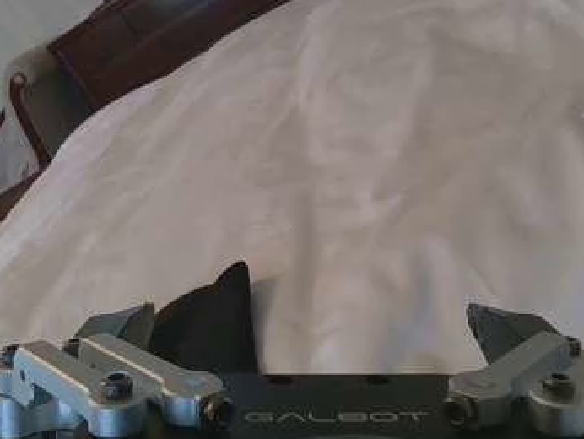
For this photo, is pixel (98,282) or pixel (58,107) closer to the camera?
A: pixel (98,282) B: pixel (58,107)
A
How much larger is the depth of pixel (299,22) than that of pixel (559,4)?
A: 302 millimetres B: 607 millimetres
B
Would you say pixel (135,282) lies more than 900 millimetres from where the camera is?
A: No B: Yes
A
